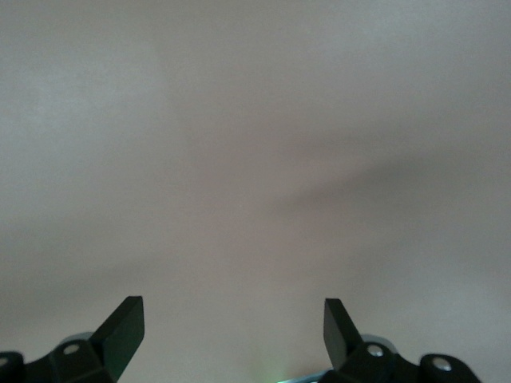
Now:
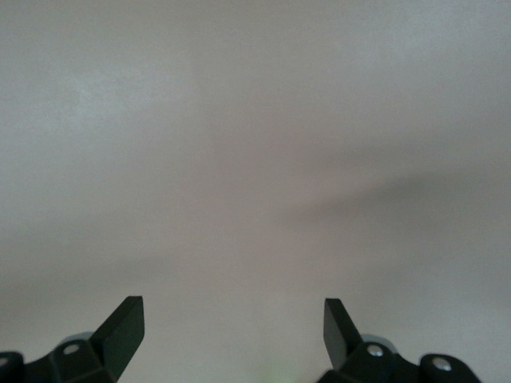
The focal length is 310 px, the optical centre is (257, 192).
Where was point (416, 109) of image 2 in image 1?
[389, 91]
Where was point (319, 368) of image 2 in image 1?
[310, 356]
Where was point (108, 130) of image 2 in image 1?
[74, 129]
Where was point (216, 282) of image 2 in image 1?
[199, 279]
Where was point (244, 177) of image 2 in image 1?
[220, 170]
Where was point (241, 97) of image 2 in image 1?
[211, 87]
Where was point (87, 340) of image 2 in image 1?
on the gripper
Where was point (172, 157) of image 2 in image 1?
[144, 153]
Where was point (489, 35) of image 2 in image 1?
[456, 13]
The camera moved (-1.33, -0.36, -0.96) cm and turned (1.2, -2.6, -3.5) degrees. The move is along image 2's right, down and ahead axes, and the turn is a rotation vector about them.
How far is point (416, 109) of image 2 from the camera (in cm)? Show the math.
In image 1: (389, 91)
Lens distortion: small
Corrected for the turn = (389, 91) rotated by (-1.2, 2.6, 3.5) degrees = (411, 105)
Disparity in x = 411 - 416 = -5 px, too small to triangulate
Depth ≈ 46.2 cm
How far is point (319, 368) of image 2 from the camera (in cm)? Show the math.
In image 1: (310, 356)
Lens distortion: small
Corrected for the turn = (310, 356) rotated by (-1.2, 2.6, 3.5) degrees = (315, 369)
Disparity in x = 315 - 319 = -4 px, too small to triangulate
Depth ≈ 57.8 cm
